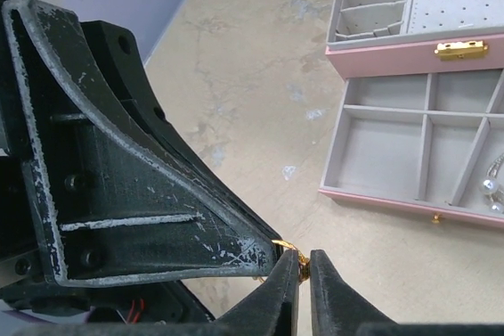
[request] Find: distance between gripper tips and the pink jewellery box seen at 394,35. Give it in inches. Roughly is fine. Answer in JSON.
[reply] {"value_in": 10}
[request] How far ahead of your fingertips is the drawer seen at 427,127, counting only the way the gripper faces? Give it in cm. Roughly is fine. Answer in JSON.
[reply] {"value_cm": 19}
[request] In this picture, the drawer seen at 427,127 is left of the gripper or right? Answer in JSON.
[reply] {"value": "right"}
